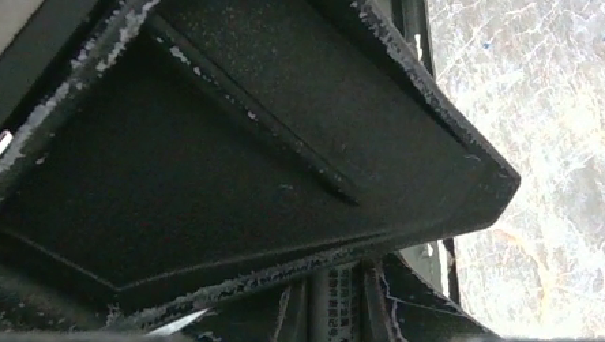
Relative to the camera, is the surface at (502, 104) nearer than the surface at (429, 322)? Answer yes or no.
No
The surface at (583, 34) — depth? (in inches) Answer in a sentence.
I'd estimate 9.6 in.
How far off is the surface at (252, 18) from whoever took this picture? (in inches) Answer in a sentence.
Its depth is about 3.2 in.
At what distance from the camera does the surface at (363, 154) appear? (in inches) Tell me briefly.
3.8 in.
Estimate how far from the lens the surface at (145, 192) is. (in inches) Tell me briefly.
About 3.3 in.
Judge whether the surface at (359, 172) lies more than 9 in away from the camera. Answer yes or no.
No
